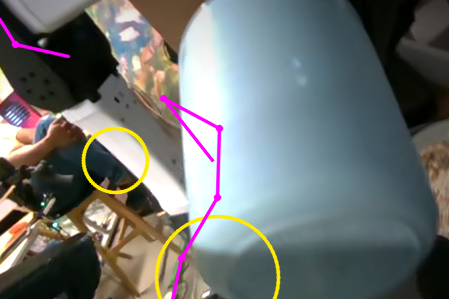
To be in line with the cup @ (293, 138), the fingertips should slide 0.007 m right.
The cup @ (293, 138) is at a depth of 0.073 m.
